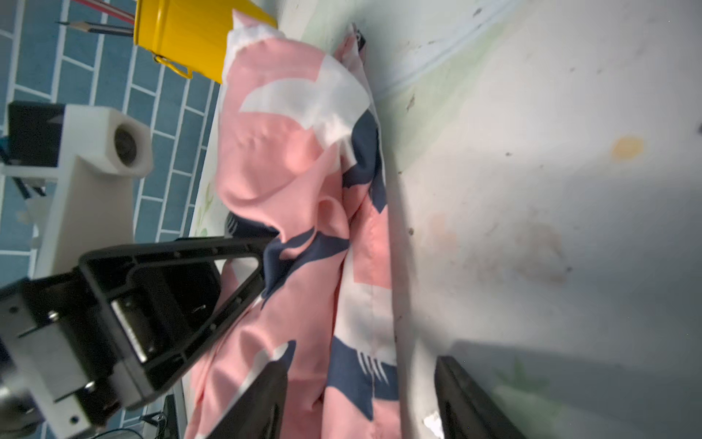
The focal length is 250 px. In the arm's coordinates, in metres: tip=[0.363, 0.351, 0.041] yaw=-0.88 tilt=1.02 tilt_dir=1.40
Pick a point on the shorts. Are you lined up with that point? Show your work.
Shorts: at (304, 182)
Going straight down, the gripper lands at: (377, 357)
Gap right in the image ≈ -0.011 m
Gap up in the image ≈ 0.068 m
Image right, in the arm's axes = (cos(yaw), sin(yaw)) = (cos(-0.88), sin(-0.88)) = (0.637, -0.771)
Image up, in the arm's axes = (-sin(yaw), cos(yaw)) = (0.771, 0.637)
Move = gap right * image right + gap up * image up = -0.011 * (0.637, -0.771) + 0.068 * (0.771, 0.637) = (0.045, 0.052) m
Target = tip + move = (0.363, 0.351) + (0.045, 0.052) = (0.408, 0.403) m
Distance to move = sqrt(0.045^2 + 0.052^2) = 0.069 m
Lined up (within 0.02 m)? 0.069 >= 0.02, so no
